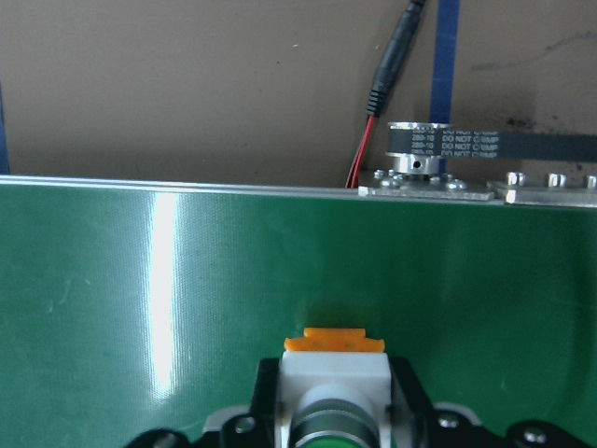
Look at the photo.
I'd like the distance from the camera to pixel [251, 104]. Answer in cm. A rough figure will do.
It's roughly 23 centimeters from the lens.
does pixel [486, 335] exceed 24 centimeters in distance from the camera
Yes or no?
No
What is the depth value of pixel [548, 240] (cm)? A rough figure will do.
Around 16 centimeters.
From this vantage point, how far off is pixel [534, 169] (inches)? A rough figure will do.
Close to 8 inches.
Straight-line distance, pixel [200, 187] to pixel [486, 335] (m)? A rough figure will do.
Close to 0.13 meters.
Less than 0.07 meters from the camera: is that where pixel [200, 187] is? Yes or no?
No
